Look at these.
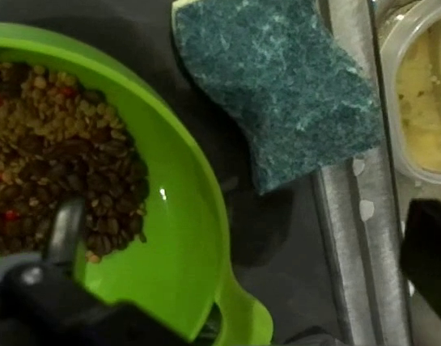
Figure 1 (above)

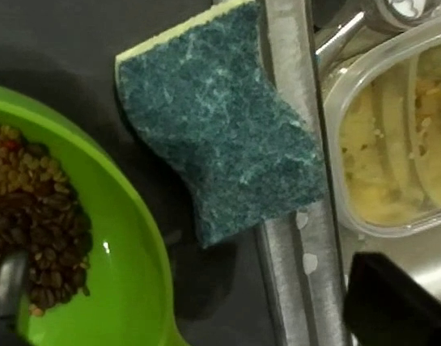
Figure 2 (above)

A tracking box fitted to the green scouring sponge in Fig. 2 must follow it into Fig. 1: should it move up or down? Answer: Up.
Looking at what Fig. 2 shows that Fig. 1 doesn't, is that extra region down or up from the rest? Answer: Up.
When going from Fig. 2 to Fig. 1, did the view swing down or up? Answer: Down.
